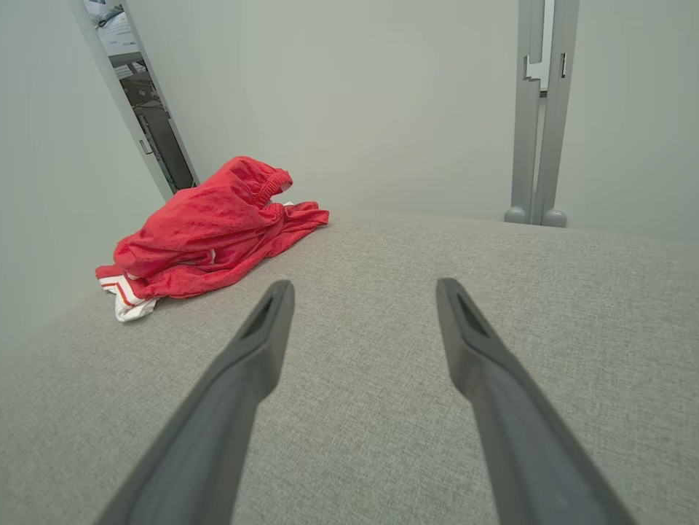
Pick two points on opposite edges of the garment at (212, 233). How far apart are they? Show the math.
True span ≈ 24.3 cm
Edge pixels: (116, 295), (292, 182)
Span in pixels = sqrt((292 - 116)^2 + (295 - 182)^2) = 209 px
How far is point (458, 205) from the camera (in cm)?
74.7
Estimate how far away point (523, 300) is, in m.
0.282
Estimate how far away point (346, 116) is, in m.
0.774
